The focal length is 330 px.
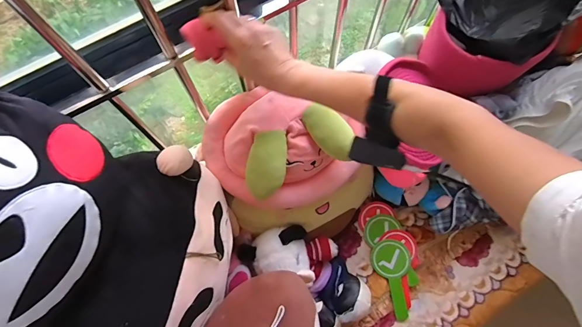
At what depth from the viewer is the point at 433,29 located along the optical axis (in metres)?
0.756

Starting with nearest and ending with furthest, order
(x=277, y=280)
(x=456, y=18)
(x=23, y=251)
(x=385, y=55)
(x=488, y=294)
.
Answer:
1. (x=23, y=251)
2. (x=277, y=280)
3. (x=456, y=18)
4. (x=385, y=55)
5. (x=488, y=294)

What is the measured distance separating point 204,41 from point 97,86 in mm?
168

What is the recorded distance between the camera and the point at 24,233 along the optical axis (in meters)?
0.361

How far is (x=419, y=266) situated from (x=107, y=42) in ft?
2.824

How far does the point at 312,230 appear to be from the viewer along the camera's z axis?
2.633ft

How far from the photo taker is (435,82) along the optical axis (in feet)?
2.529

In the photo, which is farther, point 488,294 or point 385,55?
point 488,294

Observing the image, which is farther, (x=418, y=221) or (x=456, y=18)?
(x=418, y=221)

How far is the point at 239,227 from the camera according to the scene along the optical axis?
0.776m

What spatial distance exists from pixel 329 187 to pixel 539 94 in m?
0.542

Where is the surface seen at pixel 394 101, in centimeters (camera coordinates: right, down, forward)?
(12.1, -7.2, 39.3)

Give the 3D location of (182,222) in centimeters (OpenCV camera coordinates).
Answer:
(-17.7, 9.6, 54.4)

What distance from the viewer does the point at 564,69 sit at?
2.653ft

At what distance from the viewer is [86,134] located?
458mm

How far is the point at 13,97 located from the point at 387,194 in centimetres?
78.5

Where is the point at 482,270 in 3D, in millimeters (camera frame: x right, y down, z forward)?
(519, 289, 906)

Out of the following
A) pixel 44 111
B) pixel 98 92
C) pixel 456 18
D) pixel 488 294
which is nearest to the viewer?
pixel 44 111

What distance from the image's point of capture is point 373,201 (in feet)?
3.027

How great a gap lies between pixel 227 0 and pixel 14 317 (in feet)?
1.545

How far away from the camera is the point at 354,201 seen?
0.856 m

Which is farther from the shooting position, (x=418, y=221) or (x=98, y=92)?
(x=418, y=221)

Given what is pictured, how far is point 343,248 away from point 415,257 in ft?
0.618
